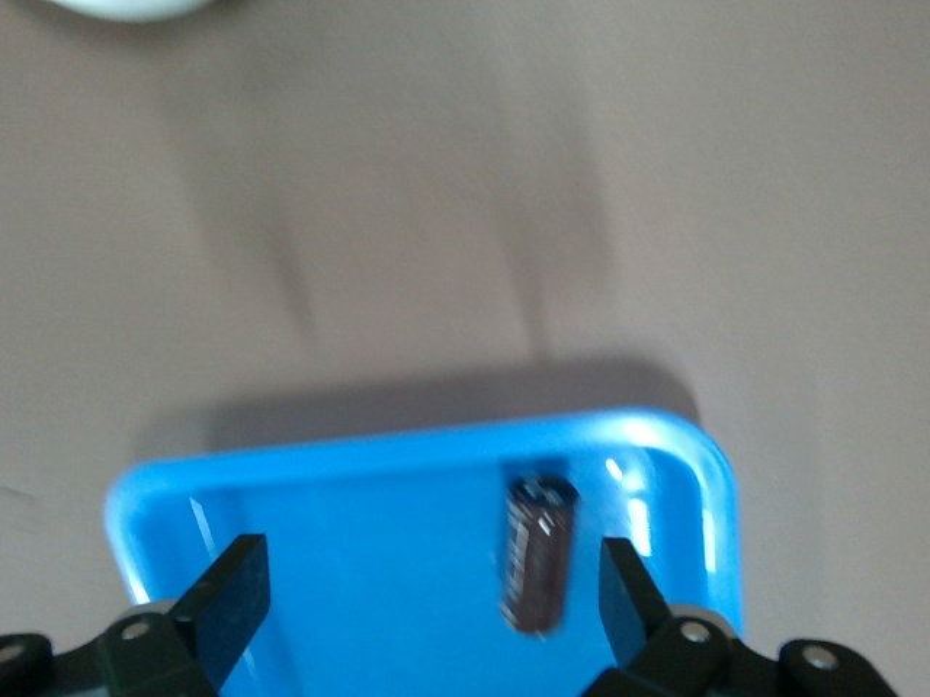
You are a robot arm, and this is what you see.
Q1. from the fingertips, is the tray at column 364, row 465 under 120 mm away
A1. Yes

